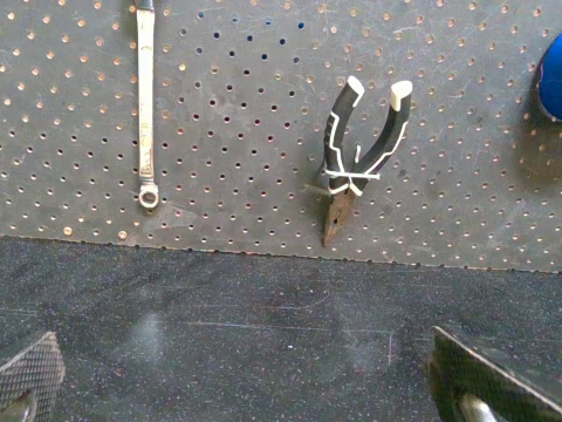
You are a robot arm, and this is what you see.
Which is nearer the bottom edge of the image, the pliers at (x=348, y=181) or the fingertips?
The fingertips
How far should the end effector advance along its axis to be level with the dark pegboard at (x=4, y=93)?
~0.236 m
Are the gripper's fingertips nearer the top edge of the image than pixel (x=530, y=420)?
Yes
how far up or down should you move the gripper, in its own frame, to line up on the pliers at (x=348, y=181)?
Down: 0.042 m
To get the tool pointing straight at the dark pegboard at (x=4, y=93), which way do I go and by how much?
Left: 0.204 m; up: 0.024 m
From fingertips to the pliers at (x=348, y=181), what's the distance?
~0.241 m
